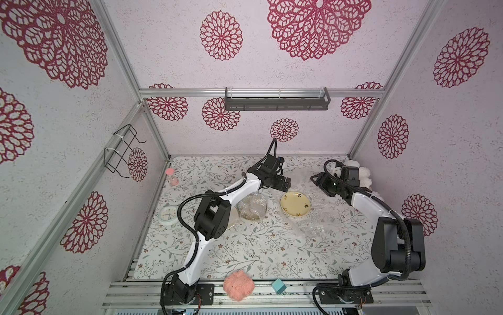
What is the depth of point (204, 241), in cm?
59.4
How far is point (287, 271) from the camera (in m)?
0.815
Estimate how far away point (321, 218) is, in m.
0.966
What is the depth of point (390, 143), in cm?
95.1
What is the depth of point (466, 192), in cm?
61.6
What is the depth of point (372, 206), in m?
0.563
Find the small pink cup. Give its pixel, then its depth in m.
(174, 182), 1.089 m
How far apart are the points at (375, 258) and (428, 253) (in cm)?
45.2
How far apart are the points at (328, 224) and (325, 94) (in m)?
0.620
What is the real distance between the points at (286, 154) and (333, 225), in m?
0.509
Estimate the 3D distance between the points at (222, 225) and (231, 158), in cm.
69.0
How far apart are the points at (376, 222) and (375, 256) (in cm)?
8.7
